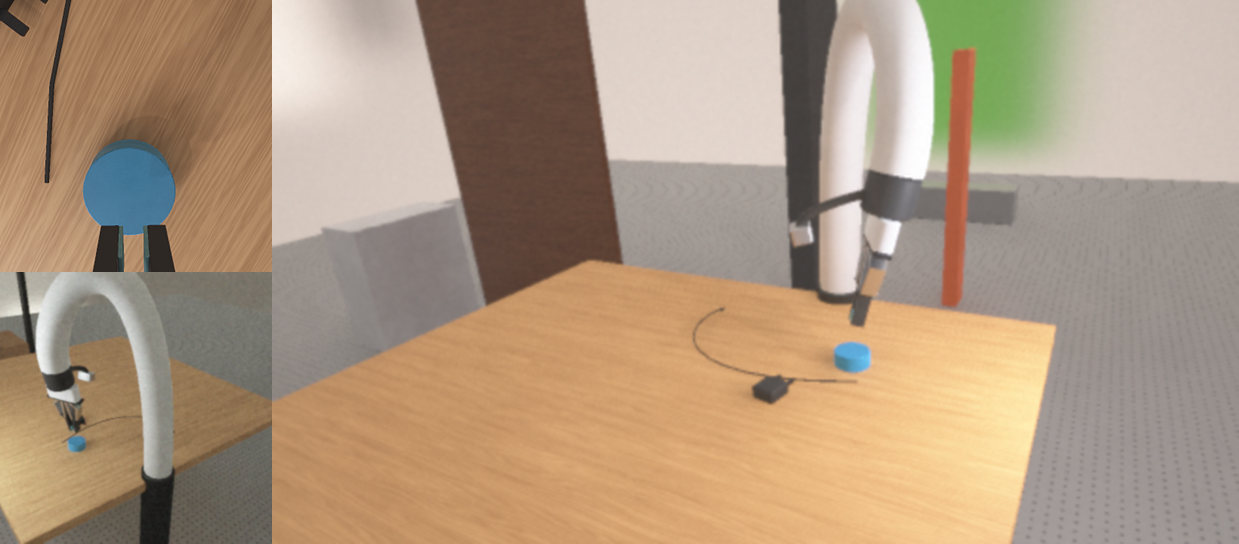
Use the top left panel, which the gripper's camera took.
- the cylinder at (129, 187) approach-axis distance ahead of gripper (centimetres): 4.4
